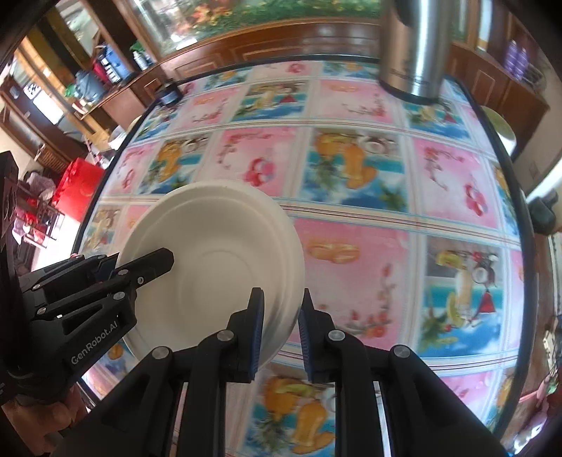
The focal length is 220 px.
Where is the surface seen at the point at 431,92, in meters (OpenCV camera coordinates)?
(0.251, -0.239, 0.228)

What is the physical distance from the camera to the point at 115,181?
1.160ft

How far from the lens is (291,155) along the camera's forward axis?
26.2cm

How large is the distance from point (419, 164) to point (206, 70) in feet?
4.286

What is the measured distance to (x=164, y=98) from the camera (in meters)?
0.385

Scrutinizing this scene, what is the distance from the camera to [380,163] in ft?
0.760

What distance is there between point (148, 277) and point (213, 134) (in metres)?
0.273

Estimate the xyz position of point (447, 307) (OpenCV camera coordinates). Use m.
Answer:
(0.168, 0.069, 0.159)

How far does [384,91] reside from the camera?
0.281m

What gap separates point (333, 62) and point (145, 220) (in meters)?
0.466

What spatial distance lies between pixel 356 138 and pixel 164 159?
1.026ft

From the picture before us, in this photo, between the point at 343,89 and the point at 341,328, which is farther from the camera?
the point at 343,89

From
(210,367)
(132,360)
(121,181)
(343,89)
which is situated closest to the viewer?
(210,367)

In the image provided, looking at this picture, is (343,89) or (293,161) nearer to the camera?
(293,161)

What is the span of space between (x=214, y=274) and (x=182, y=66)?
139.5 centimetres

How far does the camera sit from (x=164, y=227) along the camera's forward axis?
0.154 m

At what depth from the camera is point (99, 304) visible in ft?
0.253

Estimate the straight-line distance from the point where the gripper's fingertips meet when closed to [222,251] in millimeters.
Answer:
64

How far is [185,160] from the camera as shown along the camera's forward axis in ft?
1.013

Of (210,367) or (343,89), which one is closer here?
(210,367)

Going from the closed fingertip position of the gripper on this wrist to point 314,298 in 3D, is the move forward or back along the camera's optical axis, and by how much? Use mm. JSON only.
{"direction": "forward", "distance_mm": 66}

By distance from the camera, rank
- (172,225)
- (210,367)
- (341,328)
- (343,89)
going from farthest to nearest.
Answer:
(343,89), (341,328), (172,225), (210,367)

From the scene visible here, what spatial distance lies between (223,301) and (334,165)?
7.63 inches

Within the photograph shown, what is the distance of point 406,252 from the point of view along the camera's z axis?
0.622 feet

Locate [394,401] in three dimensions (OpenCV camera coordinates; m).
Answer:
(0.038, 0.054, 0.049)

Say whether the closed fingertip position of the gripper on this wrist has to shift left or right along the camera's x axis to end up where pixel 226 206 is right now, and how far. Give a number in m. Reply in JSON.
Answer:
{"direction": "left", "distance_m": 0.038}

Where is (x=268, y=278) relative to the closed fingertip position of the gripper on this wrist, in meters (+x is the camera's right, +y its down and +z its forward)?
(-0.008, -0.008, 0.019)
